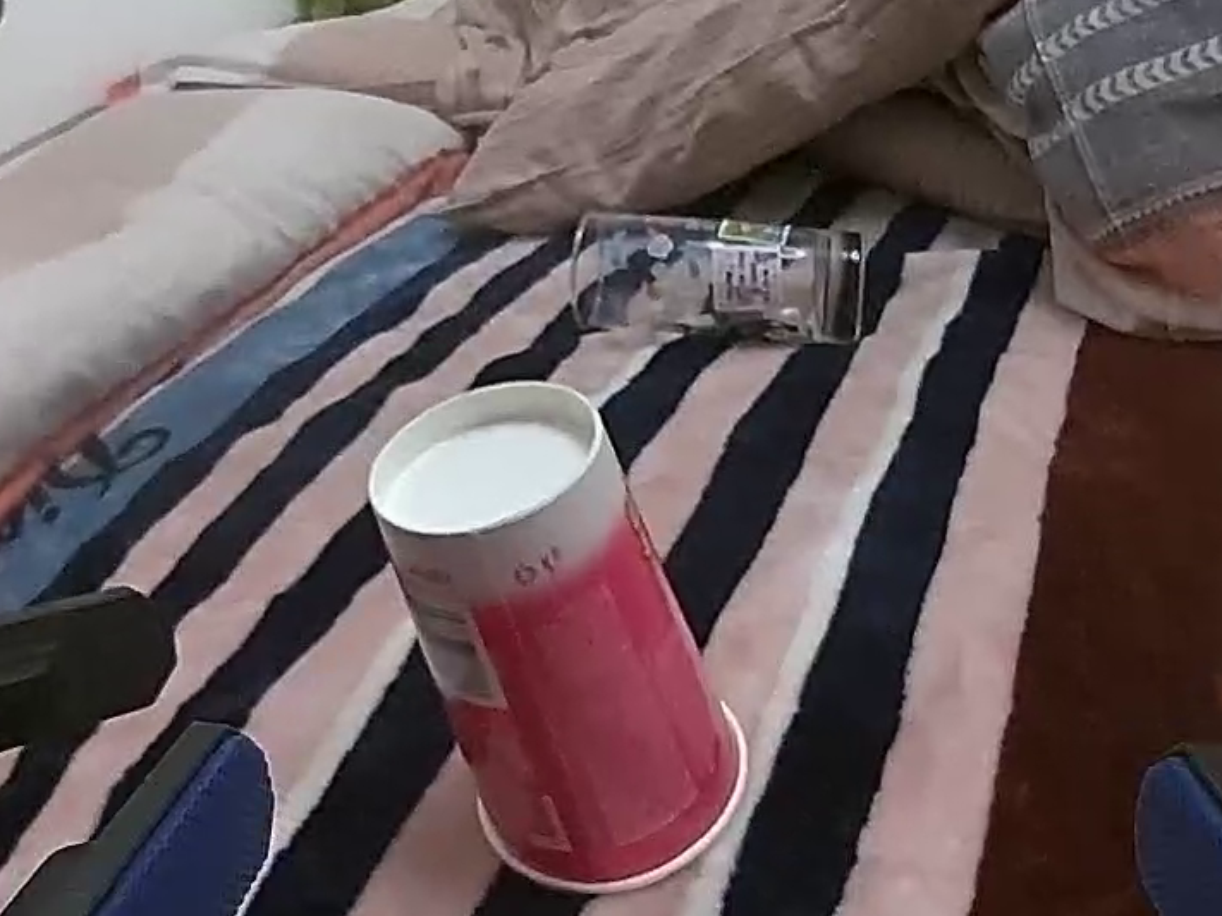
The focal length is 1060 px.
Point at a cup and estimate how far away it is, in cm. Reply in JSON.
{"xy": [556, 640], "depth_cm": 23.5}
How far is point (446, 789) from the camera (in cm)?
31.5
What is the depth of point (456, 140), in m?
0.823
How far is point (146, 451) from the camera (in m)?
0.507
